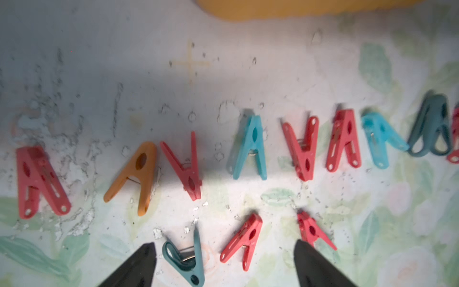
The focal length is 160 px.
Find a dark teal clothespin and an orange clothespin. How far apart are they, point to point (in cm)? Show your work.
Dark teal clothespin: at (188, 266), depth: about 15.7 cm
Orange clothespin: at (139, 168), depth: about 13.2 cm
Gap across the image: about 9.9 cm
Depth gap = 15.7 - 13.2 = 2.5 cm
Total distance = sqrt(gap across the image^2 + depth gap^2) = sqrt(9.9^2 + 2.5^2) = 10.2 cm
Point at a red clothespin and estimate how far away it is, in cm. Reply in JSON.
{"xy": [37, 177], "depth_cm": 12.3}
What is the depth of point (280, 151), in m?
0.156
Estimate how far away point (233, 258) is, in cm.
17.2
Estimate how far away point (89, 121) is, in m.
0.131
